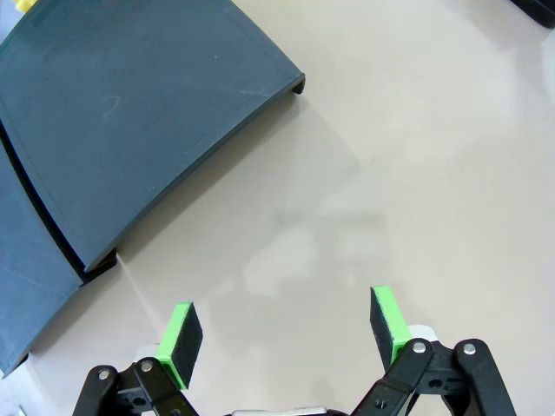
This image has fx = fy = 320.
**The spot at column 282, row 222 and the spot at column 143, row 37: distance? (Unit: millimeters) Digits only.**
180

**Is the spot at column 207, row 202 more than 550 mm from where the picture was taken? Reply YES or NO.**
NO

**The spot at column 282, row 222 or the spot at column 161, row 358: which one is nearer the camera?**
spot at column 161, row 358

